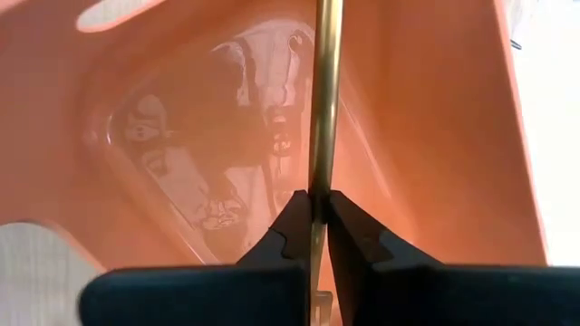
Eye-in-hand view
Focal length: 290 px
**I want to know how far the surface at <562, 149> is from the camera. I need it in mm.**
About 218 mm.

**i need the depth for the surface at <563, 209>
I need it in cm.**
About 23.5 cm.

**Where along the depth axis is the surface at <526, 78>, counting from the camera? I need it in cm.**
About 19.3 cm.

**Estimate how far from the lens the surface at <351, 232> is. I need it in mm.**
About 75 mm.

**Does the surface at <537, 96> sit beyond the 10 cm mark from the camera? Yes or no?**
Yes.

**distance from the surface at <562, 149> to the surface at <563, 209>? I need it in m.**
About 0.052 m.

